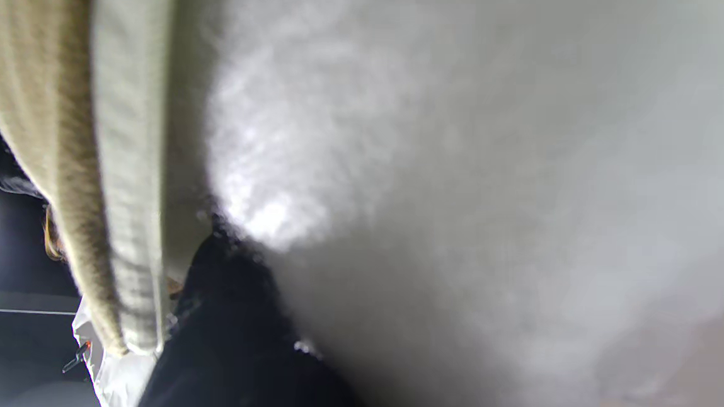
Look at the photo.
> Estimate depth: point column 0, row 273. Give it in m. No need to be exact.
2.54 metres, roughly.
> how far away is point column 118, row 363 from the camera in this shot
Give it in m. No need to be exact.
Somewhere near 0.88 metres.
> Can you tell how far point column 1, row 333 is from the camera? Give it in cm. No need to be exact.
It's about 252 centimetres away.
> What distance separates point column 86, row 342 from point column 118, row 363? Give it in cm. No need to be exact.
About 23 centimetres apart.
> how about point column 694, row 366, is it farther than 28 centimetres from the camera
yes
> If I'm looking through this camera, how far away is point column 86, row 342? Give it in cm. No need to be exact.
That's 100 centimetres.
